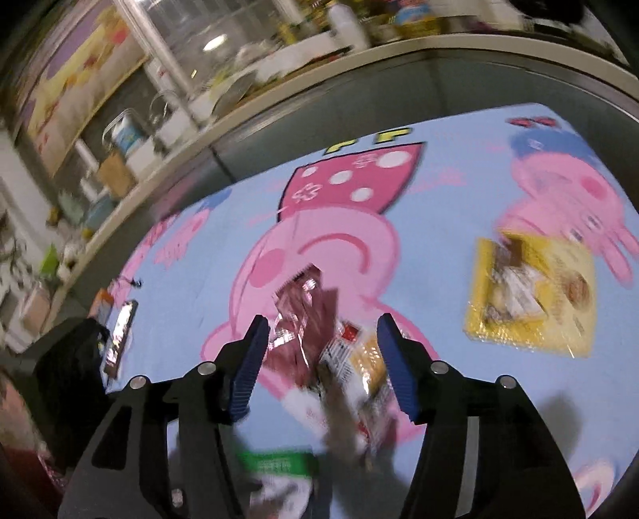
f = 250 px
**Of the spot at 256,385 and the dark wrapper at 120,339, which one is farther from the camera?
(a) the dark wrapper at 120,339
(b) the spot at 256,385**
(a) the dark wrapper at 120,339

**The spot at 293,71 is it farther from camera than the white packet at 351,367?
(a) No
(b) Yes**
(b) Yes

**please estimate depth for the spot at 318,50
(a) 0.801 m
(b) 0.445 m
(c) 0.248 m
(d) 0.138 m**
(a) 0.801 m

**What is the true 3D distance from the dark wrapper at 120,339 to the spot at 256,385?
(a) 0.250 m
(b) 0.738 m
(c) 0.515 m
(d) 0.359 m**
(d) 0.359 m

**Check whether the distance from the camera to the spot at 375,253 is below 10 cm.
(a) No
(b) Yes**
(a) No

